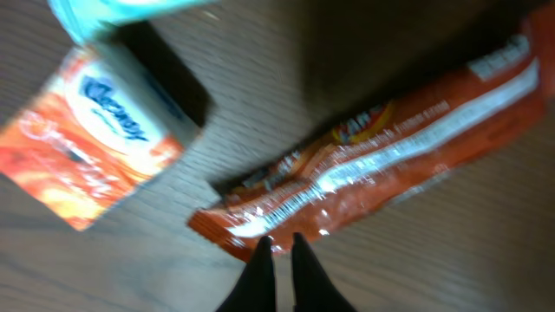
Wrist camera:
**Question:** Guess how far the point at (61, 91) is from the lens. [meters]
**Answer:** 0.102 m

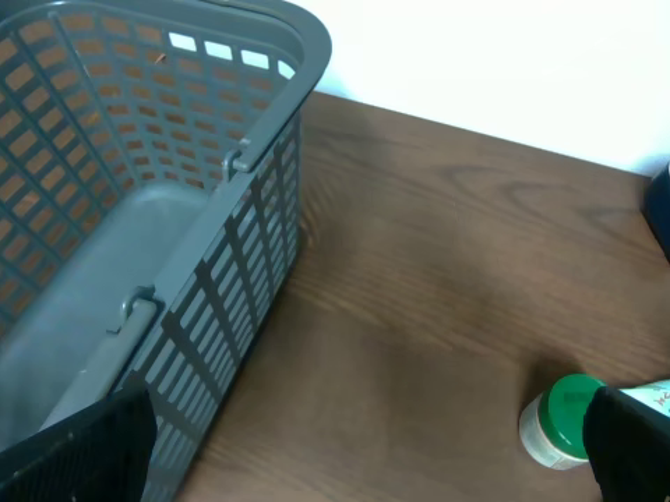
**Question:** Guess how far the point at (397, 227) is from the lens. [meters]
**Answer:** 0.573 m

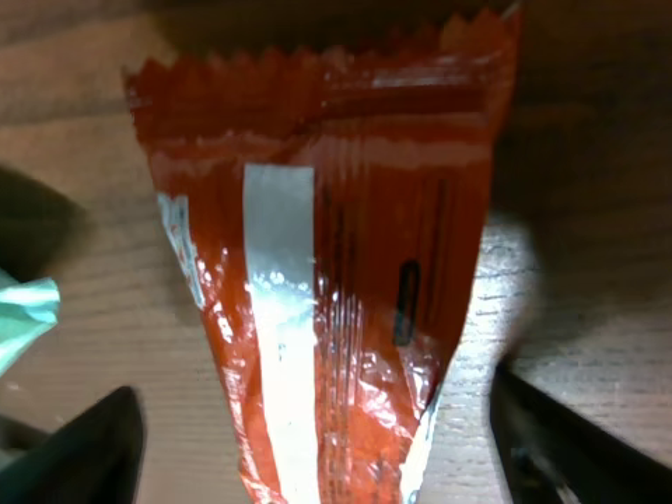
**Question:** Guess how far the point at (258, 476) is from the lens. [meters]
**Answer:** 0.092 m

